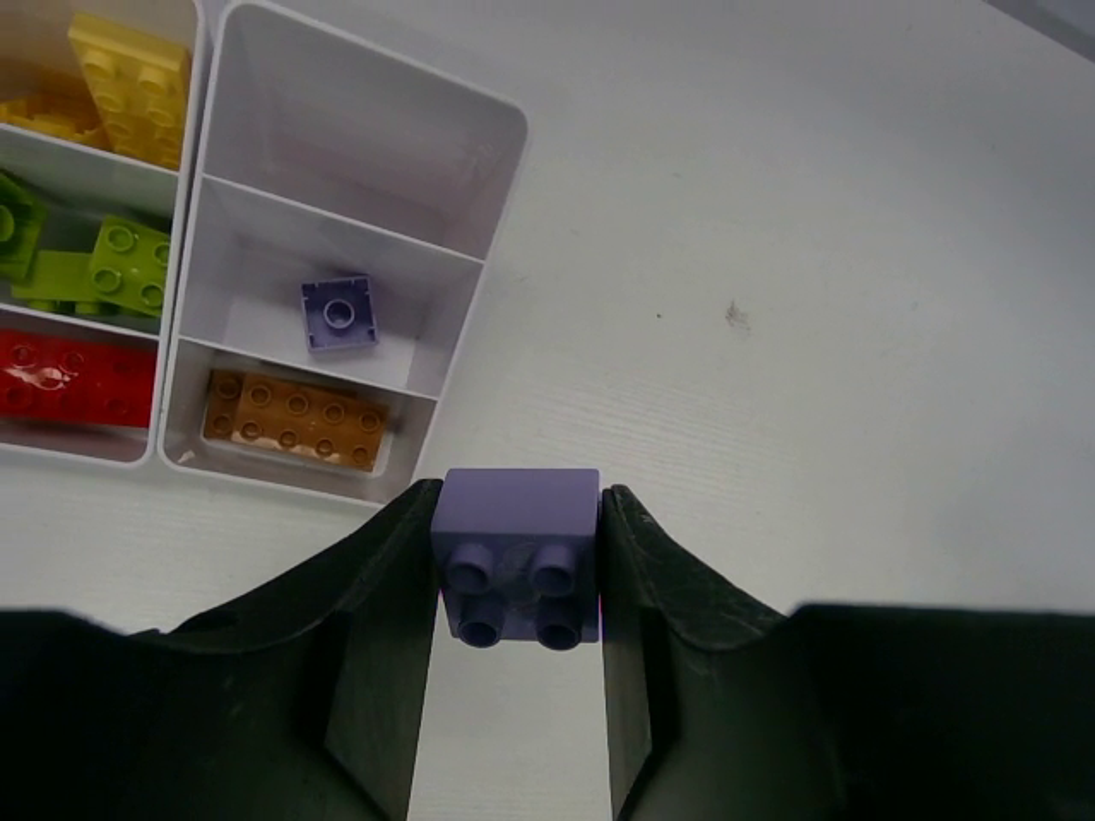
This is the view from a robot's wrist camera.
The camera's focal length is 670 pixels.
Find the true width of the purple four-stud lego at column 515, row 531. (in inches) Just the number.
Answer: 1.2
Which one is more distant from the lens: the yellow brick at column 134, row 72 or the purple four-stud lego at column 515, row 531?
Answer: yellow brick
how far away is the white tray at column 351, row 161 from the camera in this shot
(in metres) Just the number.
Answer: 0.285
